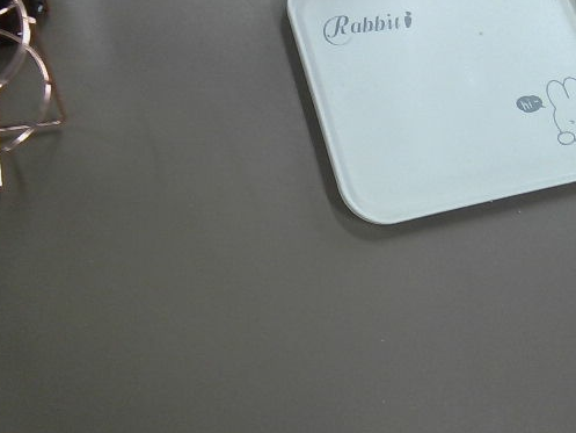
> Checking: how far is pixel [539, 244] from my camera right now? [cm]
43.7 centimetres
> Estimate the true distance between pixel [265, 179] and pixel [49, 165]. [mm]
147 millimetres
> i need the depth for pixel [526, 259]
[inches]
16.9 inches
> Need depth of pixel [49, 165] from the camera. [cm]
36.1 centimetres
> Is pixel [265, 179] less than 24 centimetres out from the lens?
No
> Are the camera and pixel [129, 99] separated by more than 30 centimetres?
Yes
